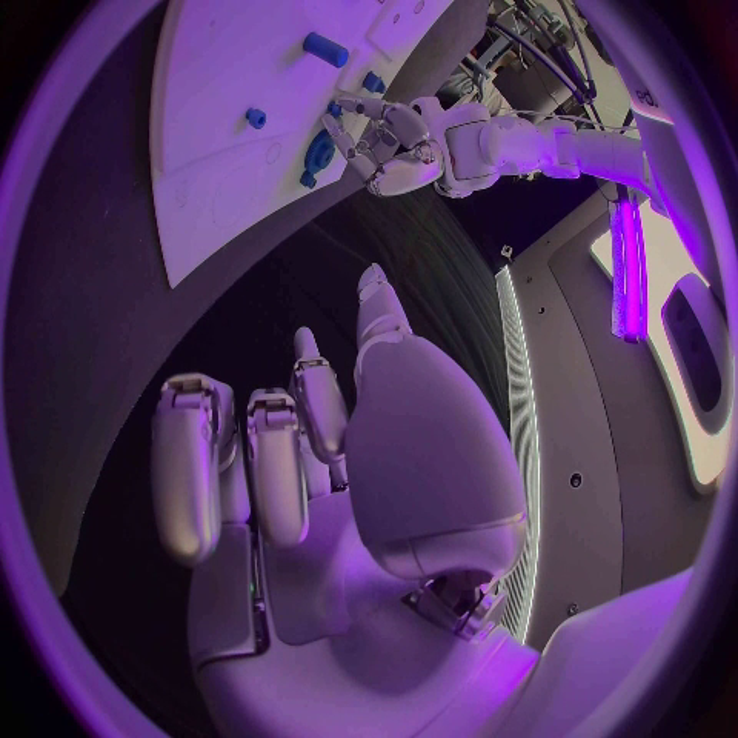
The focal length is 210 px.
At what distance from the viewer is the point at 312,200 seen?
36.6cm

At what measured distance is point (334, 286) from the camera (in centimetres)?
74.9

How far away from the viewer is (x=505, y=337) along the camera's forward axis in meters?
2.01

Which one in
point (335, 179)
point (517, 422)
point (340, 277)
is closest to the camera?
point (335, 179)

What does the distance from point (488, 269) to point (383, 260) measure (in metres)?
2.29

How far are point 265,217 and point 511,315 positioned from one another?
2679mm

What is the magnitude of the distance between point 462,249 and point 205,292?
2291 mm

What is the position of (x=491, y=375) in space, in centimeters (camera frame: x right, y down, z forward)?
(102.1, 4.4, 147.0)

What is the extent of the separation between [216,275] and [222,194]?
0.374ft

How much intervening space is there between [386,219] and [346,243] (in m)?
0.46

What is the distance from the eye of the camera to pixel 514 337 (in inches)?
76.15

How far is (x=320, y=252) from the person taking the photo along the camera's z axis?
74.9 centimetres

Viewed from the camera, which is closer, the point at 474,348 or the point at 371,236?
the point at 371,236

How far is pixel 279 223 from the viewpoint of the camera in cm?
31.6

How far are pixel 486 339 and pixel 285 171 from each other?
6.005 feet

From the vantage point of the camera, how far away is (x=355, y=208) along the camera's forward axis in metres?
0.99

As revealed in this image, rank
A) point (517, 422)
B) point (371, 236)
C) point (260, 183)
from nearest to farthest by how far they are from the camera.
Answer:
point (260, 183) < point (371, 236) < point (517, 422)

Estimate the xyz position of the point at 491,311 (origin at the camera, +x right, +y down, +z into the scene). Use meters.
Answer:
(1.377, -0.499, 1.950)

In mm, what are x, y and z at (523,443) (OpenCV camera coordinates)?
(1244, 464, 1286)

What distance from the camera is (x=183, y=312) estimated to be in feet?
0.70

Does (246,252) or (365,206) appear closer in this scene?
(246,252)

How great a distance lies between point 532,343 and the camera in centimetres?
168.9

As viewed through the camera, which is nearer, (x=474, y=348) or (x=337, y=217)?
(x=337, y=217)
